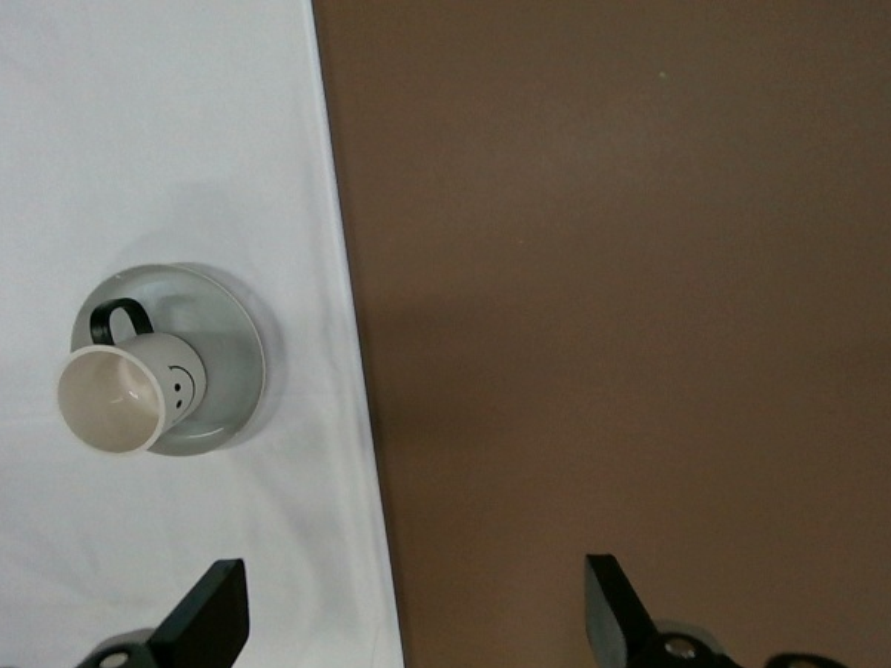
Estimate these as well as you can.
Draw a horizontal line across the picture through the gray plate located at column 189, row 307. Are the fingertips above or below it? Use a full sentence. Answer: In the picture, the fingertips are below the gray plate located at column 189, row 307.
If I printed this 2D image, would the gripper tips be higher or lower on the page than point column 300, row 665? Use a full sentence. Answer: The gripper tips are higher in the 2D image.
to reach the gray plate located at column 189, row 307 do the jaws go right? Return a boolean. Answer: False
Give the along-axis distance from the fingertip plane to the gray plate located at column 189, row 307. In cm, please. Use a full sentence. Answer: In the pointing direction, the distance still to close between the jaws and the gray plate located at column 189, row 307 is 37.8 cm.
